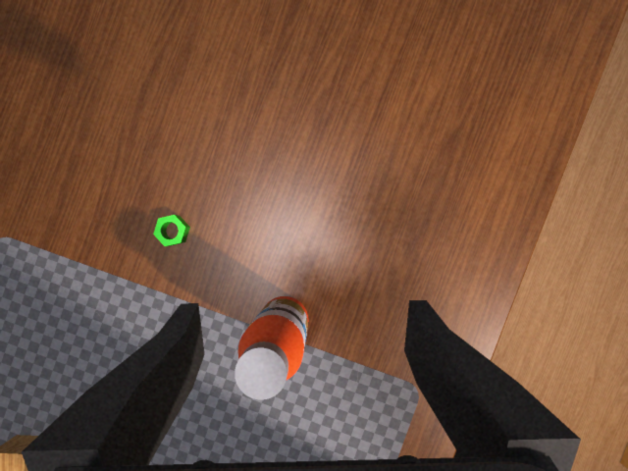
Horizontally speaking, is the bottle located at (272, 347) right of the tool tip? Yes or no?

No.

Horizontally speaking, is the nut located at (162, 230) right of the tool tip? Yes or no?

No.

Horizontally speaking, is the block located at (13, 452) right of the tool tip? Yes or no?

No.

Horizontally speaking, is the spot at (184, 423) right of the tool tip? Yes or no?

No.

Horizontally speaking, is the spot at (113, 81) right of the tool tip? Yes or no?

No.

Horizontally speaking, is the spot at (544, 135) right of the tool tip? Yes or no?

Yes.

